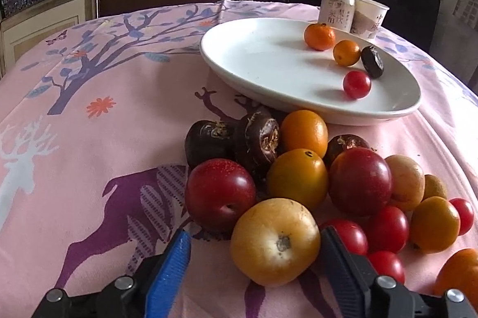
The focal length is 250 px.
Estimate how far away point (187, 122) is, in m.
0.201
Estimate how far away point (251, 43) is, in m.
0.302
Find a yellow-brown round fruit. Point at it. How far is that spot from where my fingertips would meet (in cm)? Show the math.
Where the fingertips would meet: pixel (254, 237), depth ≈ 13.1 cm
Yellow-brown round fruit: pixel (274, 241), depth ≈ 10.7 cm
Ahead = object depth − fingertip depth = 10.7 − 13.1 = -2.4 cm
Right of the fingertips ≈ 0.9 cm
Down from the fingertips ≈ -0.4 cm
Total distance = √(ahead² + right² + down²) = √((-2.4)² + 0.9² + (-0.4)²) = 2.6 cm
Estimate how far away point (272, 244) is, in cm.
10.6
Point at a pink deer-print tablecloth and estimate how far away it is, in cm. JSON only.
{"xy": [53, 189], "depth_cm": 14.5}
